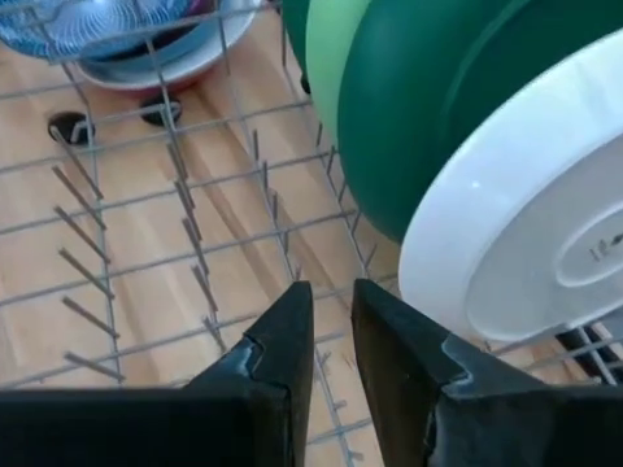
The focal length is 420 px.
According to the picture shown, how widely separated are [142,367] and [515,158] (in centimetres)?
31.9

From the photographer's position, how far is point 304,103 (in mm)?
480

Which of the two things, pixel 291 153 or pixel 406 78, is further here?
pixel 291 153

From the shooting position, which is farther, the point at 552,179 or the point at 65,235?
the point at 65,235

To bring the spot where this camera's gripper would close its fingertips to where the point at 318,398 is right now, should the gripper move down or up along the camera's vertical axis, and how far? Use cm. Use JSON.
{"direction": "down", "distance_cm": 11.7}

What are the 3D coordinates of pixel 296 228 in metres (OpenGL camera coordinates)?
(-0.015, 0.004, -0.414)

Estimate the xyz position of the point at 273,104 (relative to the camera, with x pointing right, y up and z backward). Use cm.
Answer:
(-4.4, 14.7, -48.2)

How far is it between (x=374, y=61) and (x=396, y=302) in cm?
17.9

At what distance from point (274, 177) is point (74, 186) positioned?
20.6cm

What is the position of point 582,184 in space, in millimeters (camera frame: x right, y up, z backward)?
(121, 22, -194)

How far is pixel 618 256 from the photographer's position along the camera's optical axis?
0.243 m

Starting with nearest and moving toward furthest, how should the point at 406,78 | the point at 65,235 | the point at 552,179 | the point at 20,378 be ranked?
1. the point at 552,179
2. the point at 406,78
3. the point at 20,378
4. the point at 65,235

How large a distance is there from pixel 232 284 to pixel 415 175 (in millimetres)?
206

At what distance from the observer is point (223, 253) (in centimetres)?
40.0

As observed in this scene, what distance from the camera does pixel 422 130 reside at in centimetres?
23.7

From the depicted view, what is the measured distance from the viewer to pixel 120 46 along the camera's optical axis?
0.400 m

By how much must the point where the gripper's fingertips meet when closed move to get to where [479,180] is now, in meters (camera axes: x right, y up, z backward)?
(0.066, 0.041, -0.074)

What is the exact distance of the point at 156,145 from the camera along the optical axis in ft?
1.476

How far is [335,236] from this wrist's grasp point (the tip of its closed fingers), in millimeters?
304

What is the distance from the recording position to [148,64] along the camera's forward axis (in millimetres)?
426

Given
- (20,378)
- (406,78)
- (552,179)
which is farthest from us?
(20,378)

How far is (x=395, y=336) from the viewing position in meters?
0.075

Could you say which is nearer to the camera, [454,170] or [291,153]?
[454,170]

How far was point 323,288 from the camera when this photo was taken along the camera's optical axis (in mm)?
390

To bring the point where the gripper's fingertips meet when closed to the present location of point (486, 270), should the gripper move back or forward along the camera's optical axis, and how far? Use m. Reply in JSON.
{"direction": "forward", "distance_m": 0.097}

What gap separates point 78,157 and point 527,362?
477 millimetres

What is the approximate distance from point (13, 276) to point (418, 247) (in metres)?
0.372
